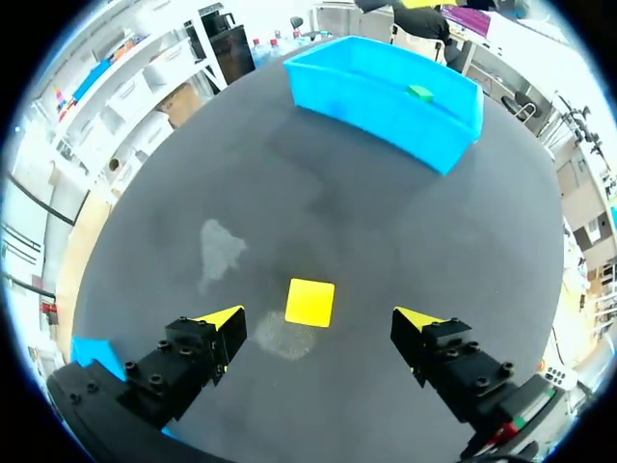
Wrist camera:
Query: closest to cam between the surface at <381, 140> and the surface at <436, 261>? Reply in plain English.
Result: the surface at <436, 261>
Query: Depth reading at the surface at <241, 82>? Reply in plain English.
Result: About 28.7 centimeters.
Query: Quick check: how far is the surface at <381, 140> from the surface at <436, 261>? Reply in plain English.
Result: Estimated: 14.9 centimeters.
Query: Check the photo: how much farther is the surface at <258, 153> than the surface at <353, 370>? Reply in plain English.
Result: By about 7.8 centimeters.
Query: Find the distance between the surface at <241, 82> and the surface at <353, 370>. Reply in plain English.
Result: Straight line: 46.6 centimeters.
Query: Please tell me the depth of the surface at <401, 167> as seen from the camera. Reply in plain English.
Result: Around 19.9 centimeters.
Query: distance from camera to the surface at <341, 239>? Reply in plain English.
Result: About 17.6 centimeters from the camera.
